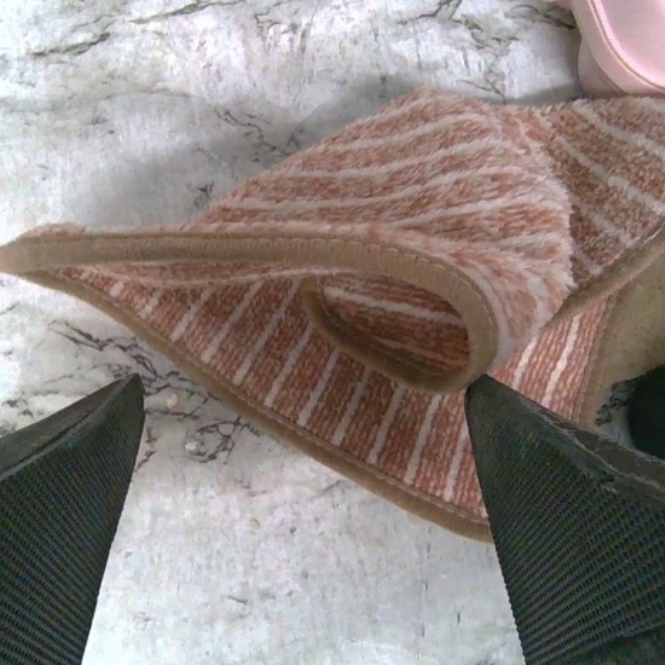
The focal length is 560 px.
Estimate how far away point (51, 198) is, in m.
0.207
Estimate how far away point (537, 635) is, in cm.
10.3
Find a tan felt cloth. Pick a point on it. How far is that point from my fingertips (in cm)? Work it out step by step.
Where the fingertips would meet: at (292, 394), depth ≈ 14.9 cm
Tan felt cloth: at (369, 295), depth ≈ 18.3 cm
Forward = object depth - fingertip depth = 18.3 - 14.9 = 3.4 cm
Right of the fingertips ≈ 2.4 cm
Down from the fingertips ≈ -2.8 cm
Straight-line distance = √(forward² + right² + down²) = √(3.4² + 2.4² + (-2.8)²) = 5.0 cm
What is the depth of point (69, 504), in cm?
10.2
